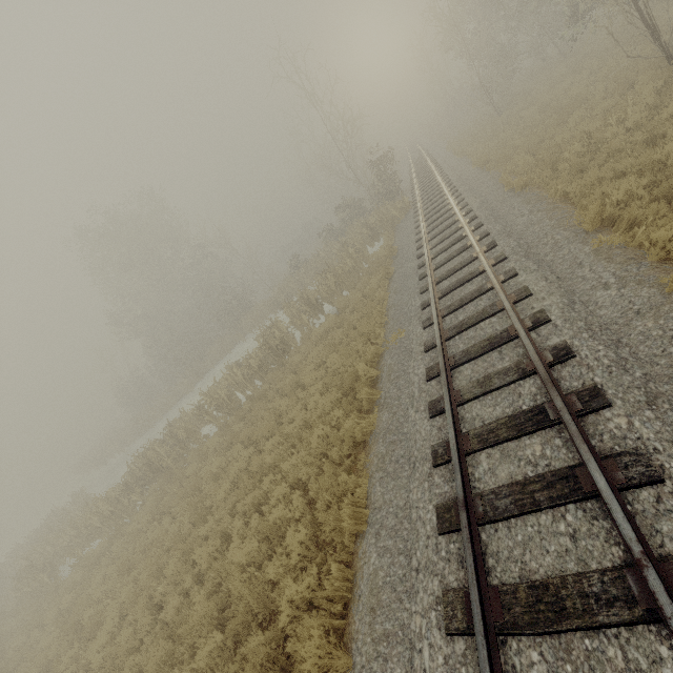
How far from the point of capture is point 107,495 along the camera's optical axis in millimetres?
17406

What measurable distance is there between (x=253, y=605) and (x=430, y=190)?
68.2ft

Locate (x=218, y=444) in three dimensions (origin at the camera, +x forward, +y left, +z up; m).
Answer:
(14.60, 5.13, -4.68)

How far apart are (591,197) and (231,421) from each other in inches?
590

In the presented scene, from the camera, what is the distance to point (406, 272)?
43.5 feet

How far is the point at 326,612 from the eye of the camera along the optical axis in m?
5.25

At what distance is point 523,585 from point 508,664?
26.1 inches

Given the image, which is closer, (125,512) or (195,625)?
(195,625)

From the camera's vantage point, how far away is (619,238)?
6.76 m

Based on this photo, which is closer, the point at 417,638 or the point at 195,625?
the point at 417,638

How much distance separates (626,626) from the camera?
9.12ft

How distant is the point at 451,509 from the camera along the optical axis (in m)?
4.53

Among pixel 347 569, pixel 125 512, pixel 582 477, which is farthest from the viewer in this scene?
pixel 125 512

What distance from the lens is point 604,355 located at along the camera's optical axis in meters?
4.71

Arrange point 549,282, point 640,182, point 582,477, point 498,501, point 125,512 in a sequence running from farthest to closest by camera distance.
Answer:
point 125,512 → point 640,182 → point 549,282 → point 498,501 → point 582,477

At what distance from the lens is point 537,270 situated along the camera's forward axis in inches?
284

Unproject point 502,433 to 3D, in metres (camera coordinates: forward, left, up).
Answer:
(4.83, -2.38, -1.40)

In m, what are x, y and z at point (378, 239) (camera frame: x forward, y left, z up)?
(23.05, -2.84, 6.66)

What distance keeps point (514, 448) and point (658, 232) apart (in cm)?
434

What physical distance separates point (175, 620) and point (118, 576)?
5529mm

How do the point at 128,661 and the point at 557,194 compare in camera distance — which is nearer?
the point at 128,661

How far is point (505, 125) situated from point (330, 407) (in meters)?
20.7
